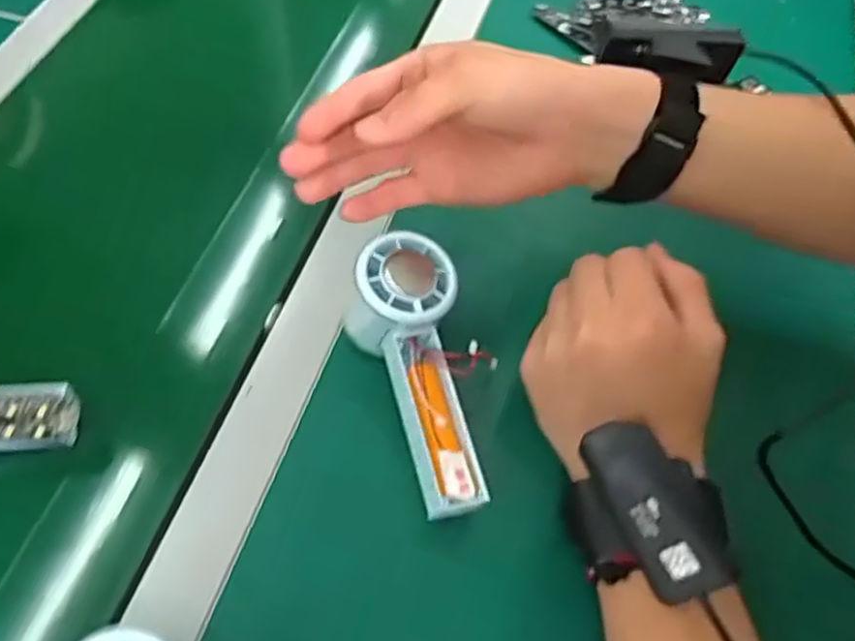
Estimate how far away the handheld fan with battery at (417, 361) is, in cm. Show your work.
Edge pixels: (392, 230), (435, 521)
True size: about 16.3 cm
Apparent size = sqrt((435 - 392)^2 + (521 - 230)^2) = 294 px
Focal length: about 680 px
Depth = focal length * true size / apparent size = 680 * 16.3 / 294 = 37.7 cm
